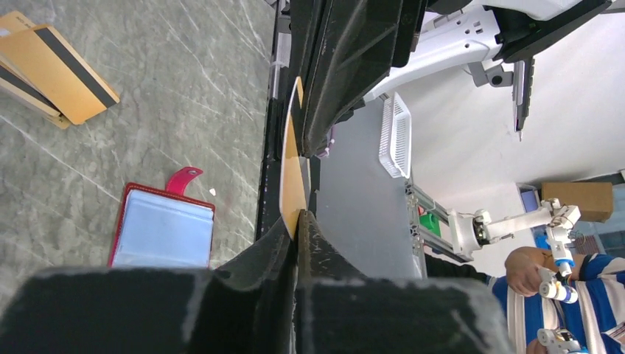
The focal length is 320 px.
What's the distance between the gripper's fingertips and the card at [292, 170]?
Approximately 0.034 m.
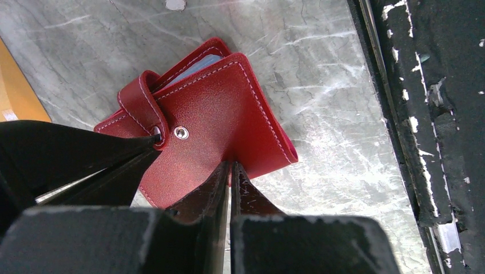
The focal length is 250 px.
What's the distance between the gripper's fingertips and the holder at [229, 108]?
Approximately 0.041 m.
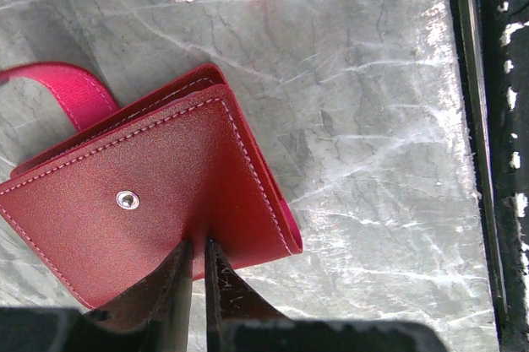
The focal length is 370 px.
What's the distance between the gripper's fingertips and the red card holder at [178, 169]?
Approximately 0.038 m.
